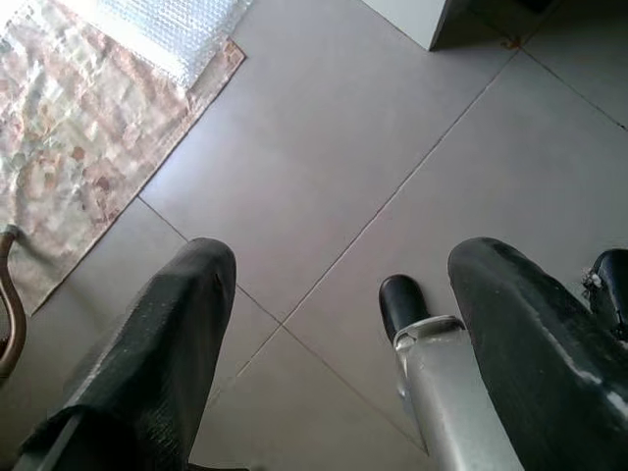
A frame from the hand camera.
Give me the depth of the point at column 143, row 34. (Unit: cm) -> 65.9 centimetres
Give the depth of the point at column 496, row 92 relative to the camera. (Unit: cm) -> 60.6 centimetres
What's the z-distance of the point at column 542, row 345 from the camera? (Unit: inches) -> 2.5 inches
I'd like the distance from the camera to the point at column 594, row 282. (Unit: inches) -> 23.3 inches
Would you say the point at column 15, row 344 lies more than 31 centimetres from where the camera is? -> yes
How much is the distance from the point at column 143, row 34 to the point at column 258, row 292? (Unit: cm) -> 47.1 centimetres
